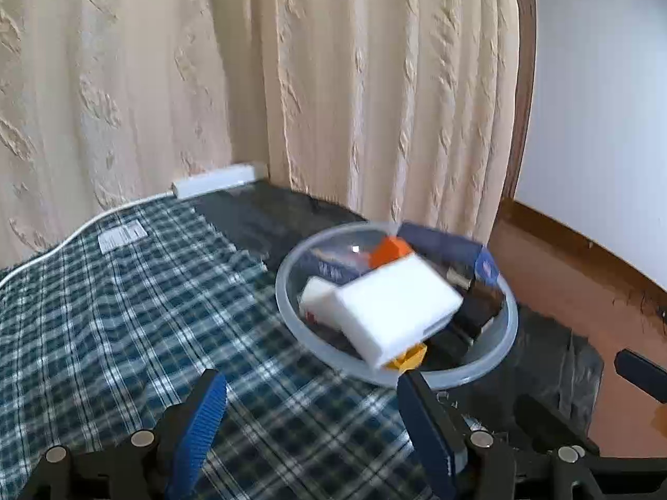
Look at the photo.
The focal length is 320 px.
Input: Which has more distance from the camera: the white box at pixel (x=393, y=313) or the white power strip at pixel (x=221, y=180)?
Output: the white power strip
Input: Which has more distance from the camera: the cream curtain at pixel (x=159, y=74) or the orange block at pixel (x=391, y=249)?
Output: the cream curtain
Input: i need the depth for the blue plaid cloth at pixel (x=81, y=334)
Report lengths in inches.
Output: approx. 10.6 in
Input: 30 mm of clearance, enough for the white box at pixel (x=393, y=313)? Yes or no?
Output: no
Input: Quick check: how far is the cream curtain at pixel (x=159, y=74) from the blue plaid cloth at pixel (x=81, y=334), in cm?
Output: approx. 42.2 cm
